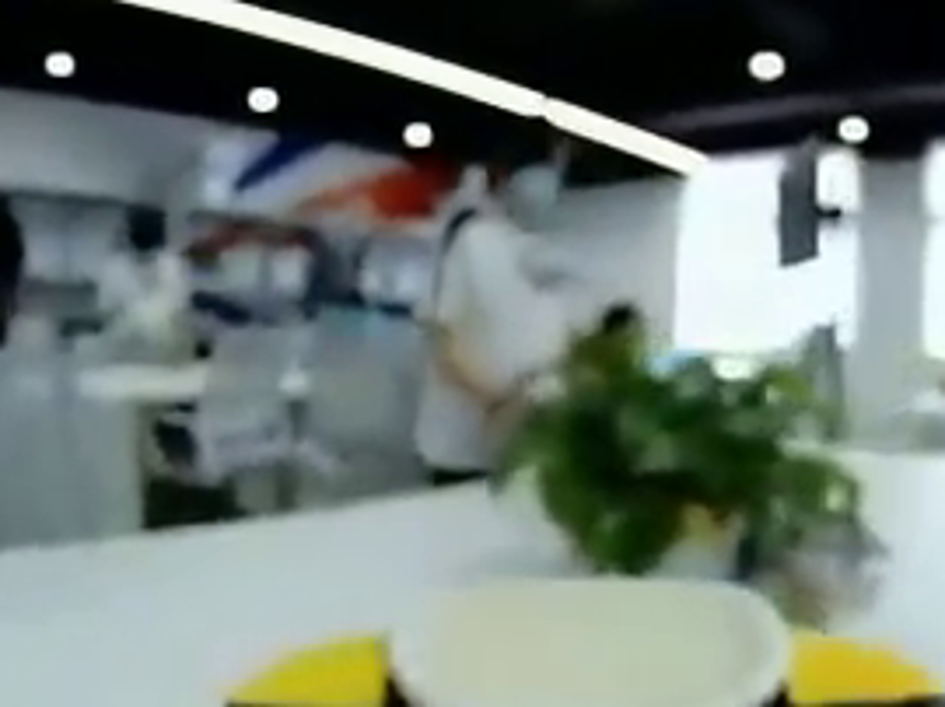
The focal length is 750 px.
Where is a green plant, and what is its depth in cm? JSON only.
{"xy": [645, 456], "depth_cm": 67.3}
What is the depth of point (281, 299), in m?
5.185
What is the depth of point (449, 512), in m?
1.191
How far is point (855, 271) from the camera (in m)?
5.369
